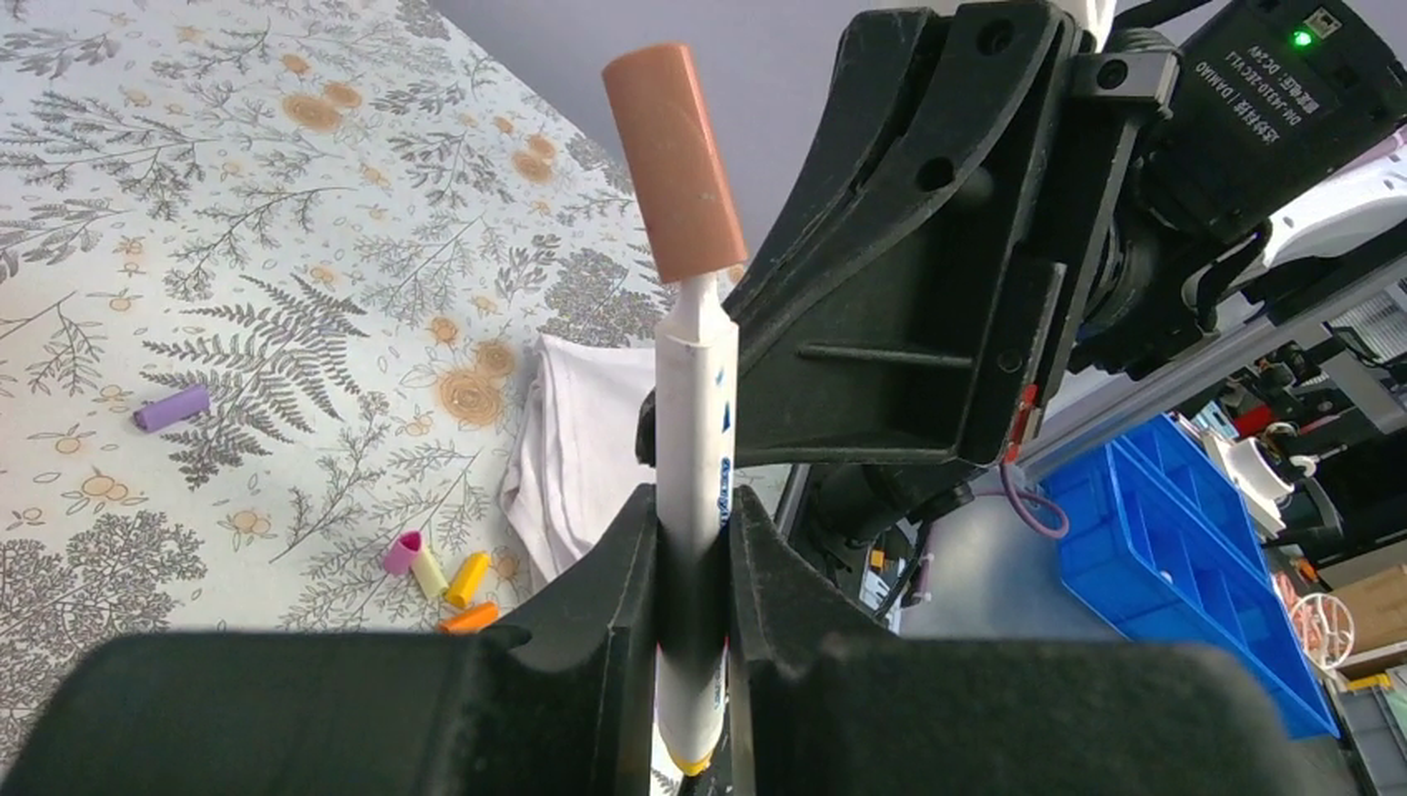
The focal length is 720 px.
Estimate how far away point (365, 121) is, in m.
0.561
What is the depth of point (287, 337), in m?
0.418
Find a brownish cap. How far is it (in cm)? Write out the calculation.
Location: (652, 78)
Opposite edges: (642, 51), (705, 272)
Size in the image = √((705 - 642)² + (272 - 51)²) = 230 px
Physical size ≈ 3.0 cm
Distance = focal length · physical size / size in the image = 720 · 3.0 / 230 = 9.4 cm
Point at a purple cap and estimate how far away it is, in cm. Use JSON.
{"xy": [163, 413], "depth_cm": 34.7}
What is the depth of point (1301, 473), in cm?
127.0
